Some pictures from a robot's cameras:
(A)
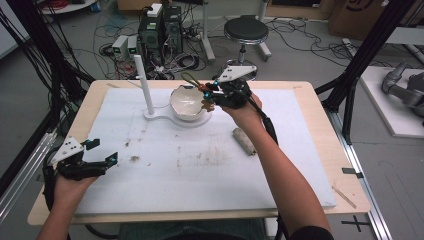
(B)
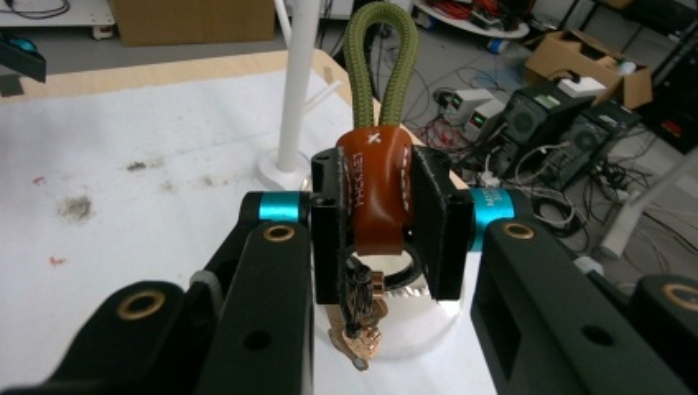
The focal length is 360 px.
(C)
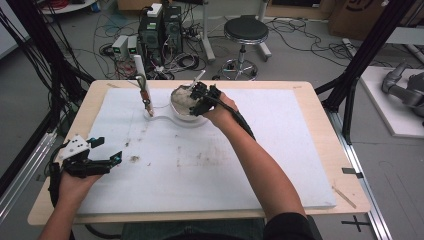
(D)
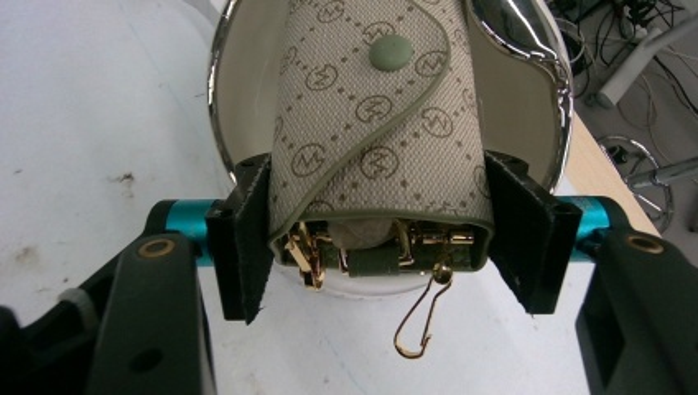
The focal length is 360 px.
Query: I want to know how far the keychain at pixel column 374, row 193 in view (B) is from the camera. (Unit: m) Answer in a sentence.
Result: The keychain at pixel column 374, row 193 in view (B) lies at roughly 0.107 m from the camera.
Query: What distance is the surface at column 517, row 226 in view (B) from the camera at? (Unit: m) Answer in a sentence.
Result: The camera sees the surface at column 517, row 226 in view (B) at a depth of 0.076 m.
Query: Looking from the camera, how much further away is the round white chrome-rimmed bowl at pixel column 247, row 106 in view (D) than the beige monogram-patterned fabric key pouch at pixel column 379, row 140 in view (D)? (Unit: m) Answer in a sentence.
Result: Relative to the camera, the round white chrome-rimmed bowl at pixel column 247, row 106 in view (D) is deeper than the beige monogram-patterned fabric key pouch at pixel column 379, row 140 in view (D) by 0.043 m.
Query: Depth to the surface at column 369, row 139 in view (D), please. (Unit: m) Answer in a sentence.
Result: From where the picture was taken, the surface at column 369, row 139 in view (D) is about 0.087 m away.
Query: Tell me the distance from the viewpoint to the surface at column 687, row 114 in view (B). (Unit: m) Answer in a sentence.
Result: The estimated depth of the surface at column 687, row 114 in view (B) from the camera is 2.039 m.
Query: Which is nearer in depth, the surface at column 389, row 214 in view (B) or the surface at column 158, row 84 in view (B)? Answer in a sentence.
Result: Checking the surface at column 389, row 214 in view (B) against the surface at column 158, row 84 in view (B), the one with less depth is the surface at column 389, row 214 in view (B).
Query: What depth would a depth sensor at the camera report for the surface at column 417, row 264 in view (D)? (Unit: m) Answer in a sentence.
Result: From the look of it, the surface at column 417, row 264 in view (D) is 0.093 m from the camera.
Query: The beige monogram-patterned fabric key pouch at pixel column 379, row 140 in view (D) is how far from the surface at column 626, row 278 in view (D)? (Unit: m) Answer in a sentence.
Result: The estimated distance from the beige monogram-patterned fabric key pouch at pixel column 379, row 140 in view (D) to the surface at column 626, row 278 in view (D) is 0.056 m.
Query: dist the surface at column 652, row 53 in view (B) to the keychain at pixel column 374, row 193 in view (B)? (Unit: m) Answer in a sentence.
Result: The real-world distance between the surface at column 652, row 53 in view (B) and the keychain at pixel column 374, row 193 in view (B) is approximately 3.225 m.
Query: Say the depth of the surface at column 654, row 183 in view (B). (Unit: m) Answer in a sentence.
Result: From the lens, the surface at column 654, row 183 in view (B) is about 1.413 m away.
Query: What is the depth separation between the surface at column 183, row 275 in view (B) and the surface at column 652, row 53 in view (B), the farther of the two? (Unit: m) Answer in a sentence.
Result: The additional distance from the camera to the surface at column 652, row 53 in view (B), beyond the surface at column 183, row 275 in view (B), is 2.108 m.
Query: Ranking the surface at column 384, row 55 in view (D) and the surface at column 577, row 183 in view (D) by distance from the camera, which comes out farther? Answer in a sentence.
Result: Comparing the surface at column 384, row 55 in view (D) with the surface at column 577, row 183 in view (D), the object at greater depth is the surface at column 577, row 183 in view (D).
